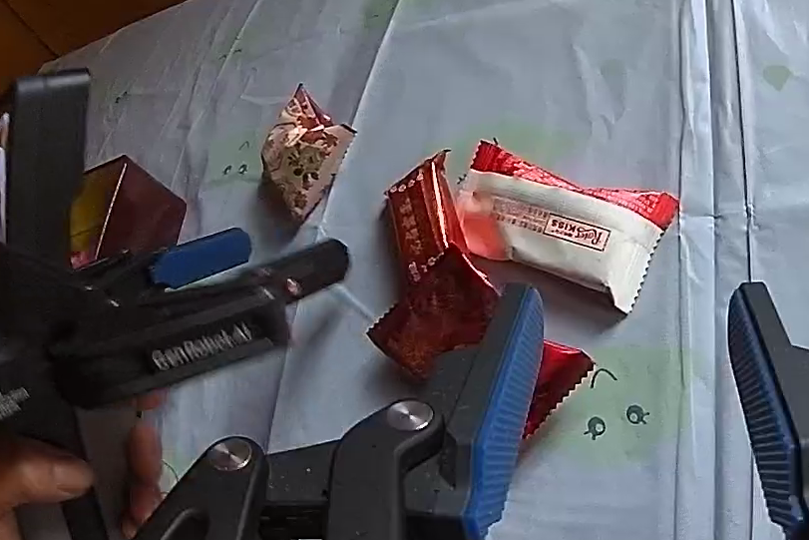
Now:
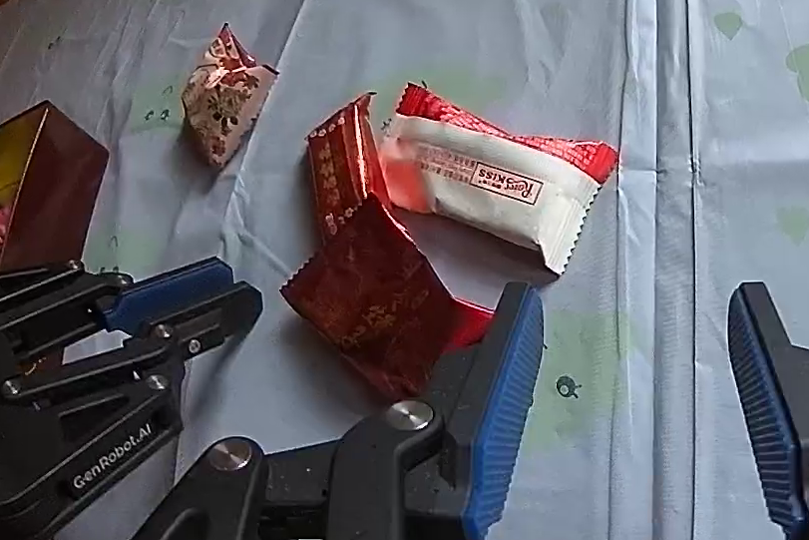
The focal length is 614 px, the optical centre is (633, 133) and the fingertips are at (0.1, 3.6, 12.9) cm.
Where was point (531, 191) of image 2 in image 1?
[600, 238]
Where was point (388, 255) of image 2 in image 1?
[469, 299]
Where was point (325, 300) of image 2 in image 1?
[411, 341]
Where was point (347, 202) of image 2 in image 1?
[429, 251]
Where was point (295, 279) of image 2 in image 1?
[381, 323]
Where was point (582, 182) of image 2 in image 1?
[646, 229]
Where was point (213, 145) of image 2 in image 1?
[295, 199]
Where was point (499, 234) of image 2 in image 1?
[572, 278]
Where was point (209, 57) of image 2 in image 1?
[287, 116]
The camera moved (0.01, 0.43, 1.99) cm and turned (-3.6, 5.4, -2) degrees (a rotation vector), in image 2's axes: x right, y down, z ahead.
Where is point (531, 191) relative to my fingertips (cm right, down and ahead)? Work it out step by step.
Match in image 1: (600, 238)
Lens distortion: small
With the camera's turn undone = (600, 238) rotated by (3.6, -5.4, 2) degrees = (539, 197)
Disparity in x = 539 - 531 = 8 px, too small to triangulate
Estimated depth ≈ 19.8 cm
Right of the camera = (x - centre x) · depth / focal length = (531 - 633) · 19.8 / 614 = -3.3 cm
Down from the camera = (y - centre y) · depth / focal length = (191 - 133) · 19.8 / 614 = 1.9 cm
Offset = (right, down, depth) - fingertips = (-3.3, 1.9, 19.8) - (0.1, 3.6, 12.9) = (-3.4, -1.7, 6.9) cm
Between the fingers? no
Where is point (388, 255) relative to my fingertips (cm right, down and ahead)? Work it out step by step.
Match in image 1: (469, 299)
Lens distortion: too large to triangulate
Estimated depth ≈ 18.5 cm
Right of the camera ≈ -8.0 cm
Down from the camera ≈ 3.9 cm
Offset = (right, down, depth) - fingertips = (-8.0, 3.9, 18.5) - (0.1, 3.6, 12.9) = (-8.1, 0.3, 5.6) cm
Between the fingers? no
